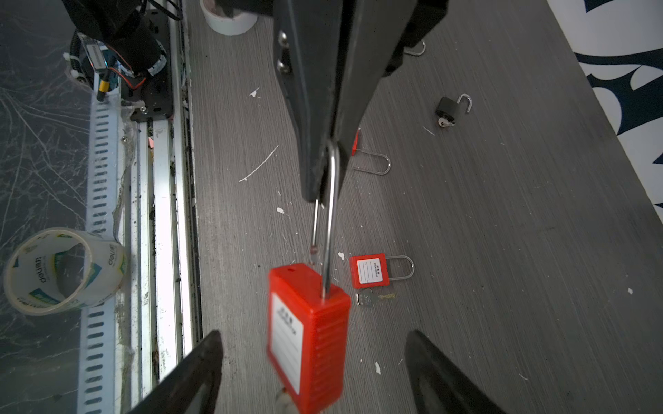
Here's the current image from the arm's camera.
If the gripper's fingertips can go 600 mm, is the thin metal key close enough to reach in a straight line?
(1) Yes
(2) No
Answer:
(1) Yes
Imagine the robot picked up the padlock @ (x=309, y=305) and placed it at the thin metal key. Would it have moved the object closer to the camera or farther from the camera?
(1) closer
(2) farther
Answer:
(2) farther
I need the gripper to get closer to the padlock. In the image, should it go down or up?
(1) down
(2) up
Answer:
(2) up
